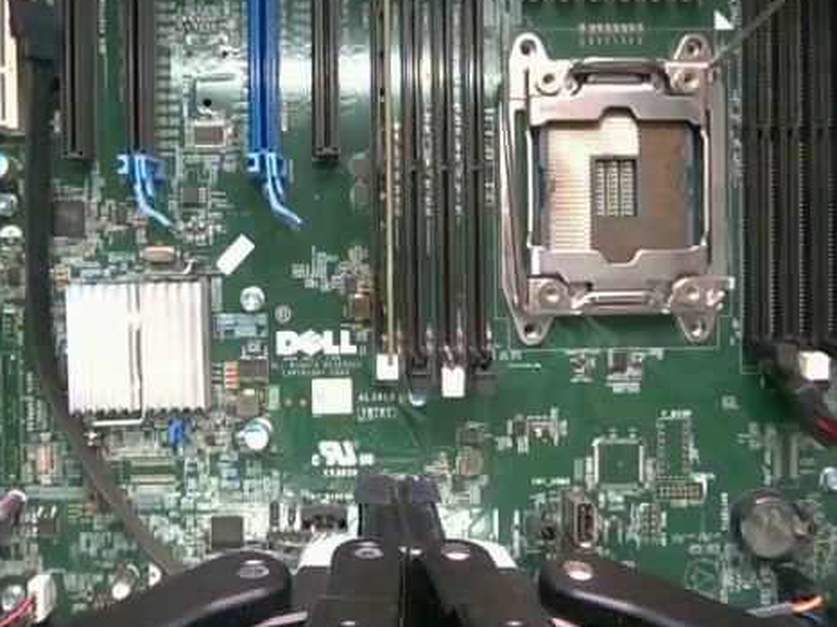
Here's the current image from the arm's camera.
Question: Mirror this picture across its vertical midline: is the green motherboard near (631, 425) now right or left of centre? Answer in JSON.
Answer: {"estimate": "left"}

Question: Filling the blank in 'the CPU socket near (612, 144) is to the ___ of the finned silver heatsink near (137, 335)', which word makes it true, left or right? Answer in JSON.
Answer: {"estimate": "right"}

Question: If you stood behind the lens, would the finned silver heatsink near (137, 335) be on your right compared to the CPU socket near (612, 144)? Answer in JSON.
Answer: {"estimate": "no"}

Question: If this photo were flipped top-to-bottom, on which side of centre would the green motherboard near (631, 425) be: right or left? Answer in JSON.
Answer: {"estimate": "right"}

